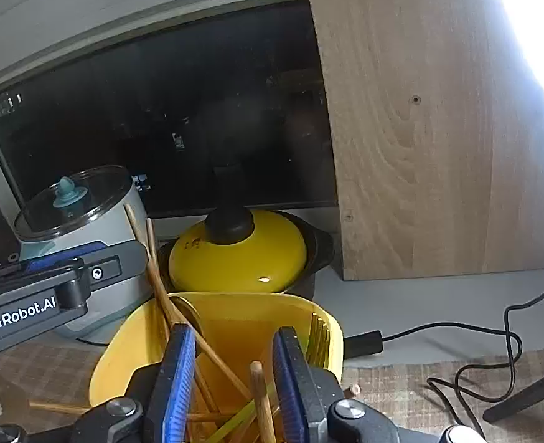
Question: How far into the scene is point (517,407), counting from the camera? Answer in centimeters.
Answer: Approximately 23 centimetres.

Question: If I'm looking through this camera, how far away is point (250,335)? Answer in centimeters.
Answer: Approximately 26 centimetres.

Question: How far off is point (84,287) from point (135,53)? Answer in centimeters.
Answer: Approximately 43 centimetres.

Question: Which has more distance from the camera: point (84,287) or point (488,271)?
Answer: Point (488,271).

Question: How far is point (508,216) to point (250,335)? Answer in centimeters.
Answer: Approximately 32 centimetres.

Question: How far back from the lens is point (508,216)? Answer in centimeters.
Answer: Approximately 38 centimetres.

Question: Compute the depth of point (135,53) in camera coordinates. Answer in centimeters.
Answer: Approximately 46 centimetres.

